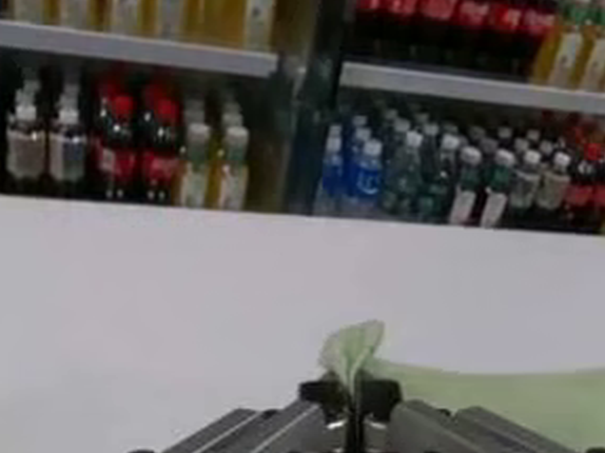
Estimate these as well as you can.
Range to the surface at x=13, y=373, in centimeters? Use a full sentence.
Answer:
The distance between the lens and the surface at x=13, y=373 is 33.6cm.
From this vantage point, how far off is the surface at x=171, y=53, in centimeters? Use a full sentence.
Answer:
From the lens, the surface at x=171, y=53 is about 112.6cm away.
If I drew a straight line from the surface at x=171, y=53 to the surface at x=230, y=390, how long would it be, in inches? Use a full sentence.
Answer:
The 3D distance between the surface at x=171, y=53 and the surface at x=230, y=390 comes to 34.2in.
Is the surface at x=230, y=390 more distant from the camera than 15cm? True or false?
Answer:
true
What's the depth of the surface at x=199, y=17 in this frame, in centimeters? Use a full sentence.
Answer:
Measured from the camera, the surface at x=199, y=17 is 114.6cm away.
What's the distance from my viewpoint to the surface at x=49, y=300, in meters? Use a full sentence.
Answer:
Relative to the camera, the surface at x=49, y=300 sits at a depth of 0.388m.
